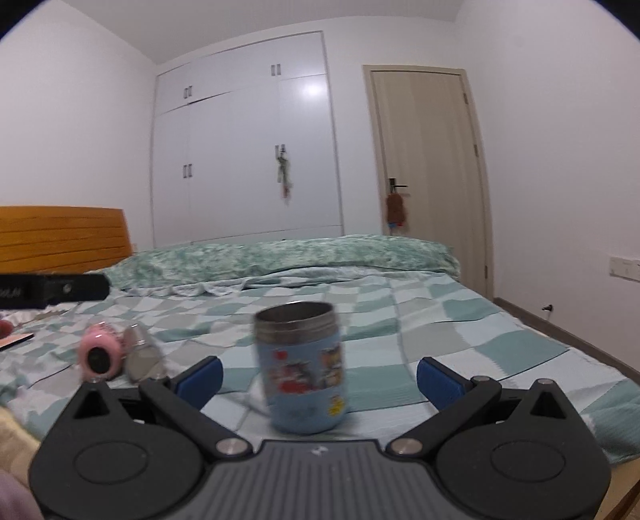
Compute the depth difference, the green quilt at (288, 256) minus the light blue cup at (304, 368). Answer in m. Digits only.
Answer:
0.90
Compute the depth difference, the spot at (151, 198) minus the spot at (463, 71). Answer in m. Digits only.
Answer:
0.49
Compute the depth difference, the spot at (453, 157) minus the checkered bed cover at (460, 340). Answer in m. Digits only.
Answer:
1.65
Compute the depth difference, the spot at (446, 85) minus the spot at (296, 433). Answer in m. Digits only.
Answer:
1.68
What's the depth to the spot at (311, 170)? Answer in m. Digits only.
Answer:
2.19
Tell me the distance from the camera to the spot at (412, 81). Answer in m. Digits only.
Answer:
1.96
